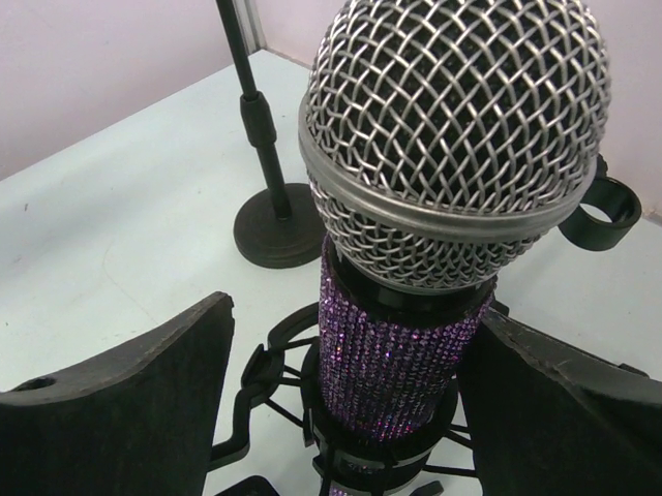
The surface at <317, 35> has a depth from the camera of 0.663 m.
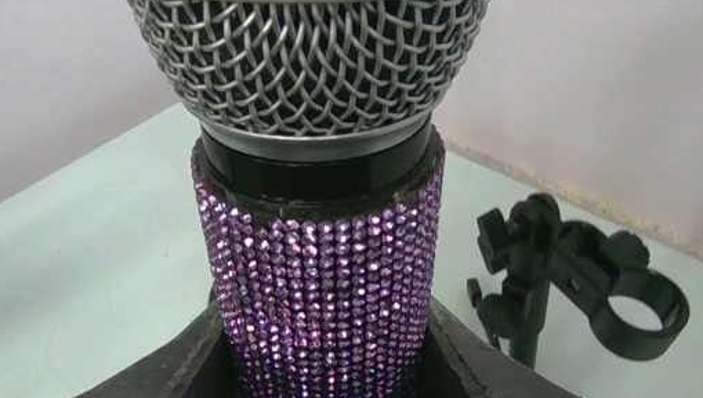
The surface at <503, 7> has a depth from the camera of 0.497 m.
